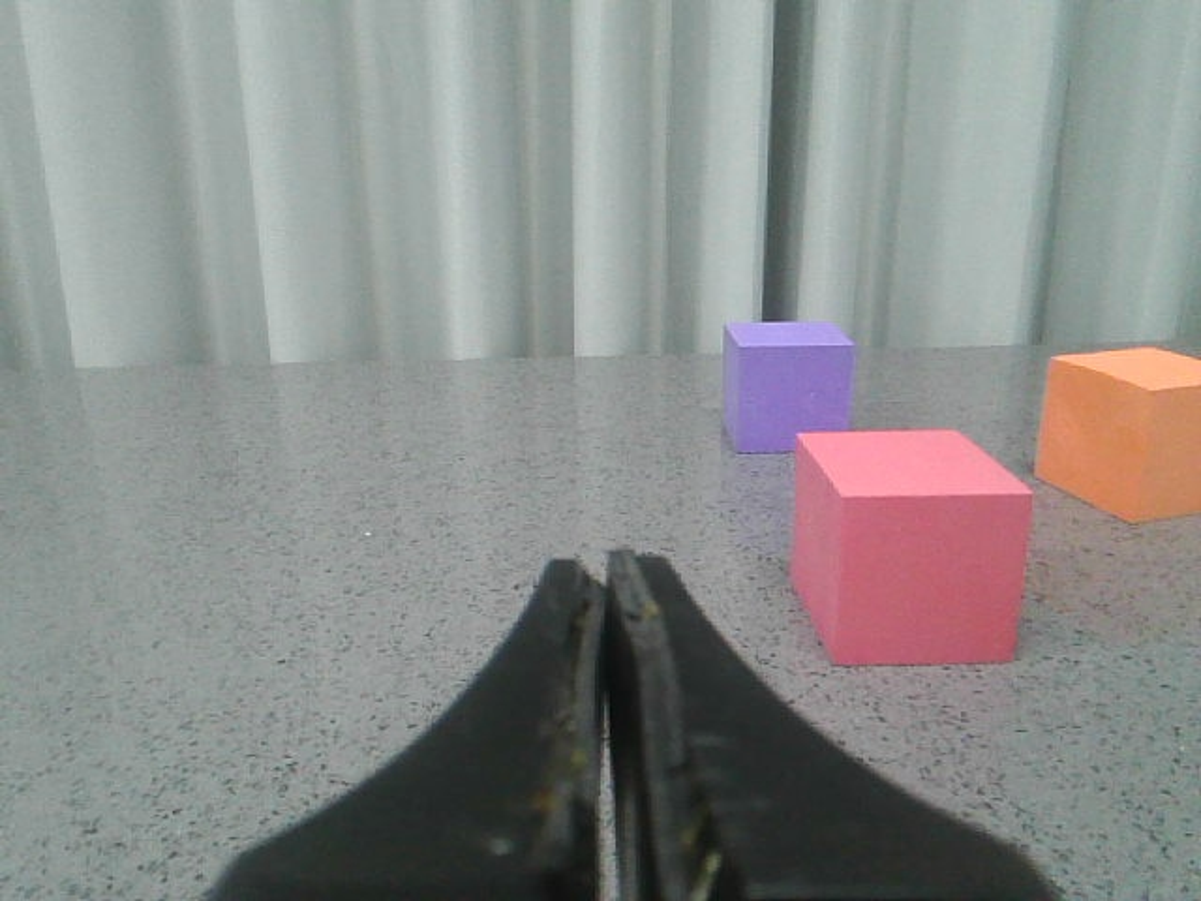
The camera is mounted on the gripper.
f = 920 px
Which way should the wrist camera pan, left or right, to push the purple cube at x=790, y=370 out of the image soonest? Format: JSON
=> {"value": "left"}
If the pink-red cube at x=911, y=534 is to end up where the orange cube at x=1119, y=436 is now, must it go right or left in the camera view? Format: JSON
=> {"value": "right"}
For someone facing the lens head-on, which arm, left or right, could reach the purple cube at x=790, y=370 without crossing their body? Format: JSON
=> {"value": "left"}
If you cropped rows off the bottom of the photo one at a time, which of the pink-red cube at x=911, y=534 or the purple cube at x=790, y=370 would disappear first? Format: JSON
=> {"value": "the pink-red cube"}
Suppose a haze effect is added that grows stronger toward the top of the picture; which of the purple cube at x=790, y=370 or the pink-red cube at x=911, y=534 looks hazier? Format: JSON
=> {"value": "the purple cube"}
